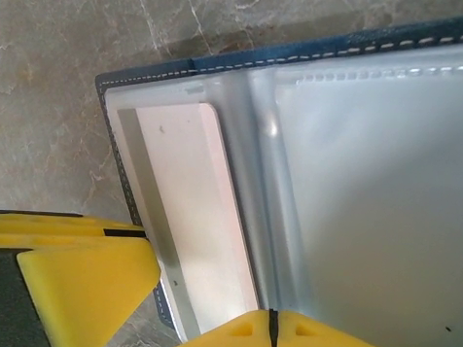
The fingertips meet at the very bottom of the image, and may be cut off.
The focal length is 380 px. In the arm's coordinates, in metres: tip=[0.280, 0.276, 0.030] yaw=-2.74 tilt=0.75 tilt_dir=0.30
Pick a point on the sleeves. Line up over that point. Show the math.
Sleeves: pixel (429, 201)
Where the gripper would land: (310, 305)
Gap right in the image ≈ 0.026 m
Gap up in the image ≈ 0.039 m
Image right, in the arm's axes = (cos(yaw), sin(yaw)) = (cos(-2.74), sin(-2.74)) = (-0.920, -0.391)
Image up, in the arm's axes = (-sin(yaw), cos(yaw)) = (0.391, -0.920)
Move = gap right * image right + gap up * image up = 0.026 * (-0.920, -0.391) + 0.039 * (0.391, -0.920) = (-0.009, -0.046) m
Goal = tip + move = (0.280, 0.276) + (-0.009, -0.046) = (0.271, 0.230) m
Length of the move = sqrt((-0.009)^2 + (-0.046)^2) = 0.047 m
Lined up already (within 0.02 m)? 0.047 >= 0.02, so no
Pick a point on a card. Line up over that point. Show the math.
Card: pixel (196, 201)
Where the gripper would land: (310, 305)
Gap right in the image ≈ -0.035 m
Gap up in the image ≈ 0.023 m
Image right, in the arm's axes = (cos(yaw), sin(yaw)) = (cos(-2.74), sin(-2.74)) = (-0.920, -0.391)
Image up, in the arm's axes = (-sin(yaw), cos(yaw)) = (0.391, -0.920)
Move = gap right * image right + gap up * image up = -0.035 * (-0.920, -0.391) + 0.023 * (0.391, -0.920) = (0.041, -0.007) m
Goal = tip + move = (0.280, 0.276) + (0.041, -0.007) = (0.321, 0.269) m
Length of the move = sqrt(0.041^2 + (-0.007)^2) = 0.042 m
Lined up already (within 0.02 m)? 0.042 >= 0.02, so no
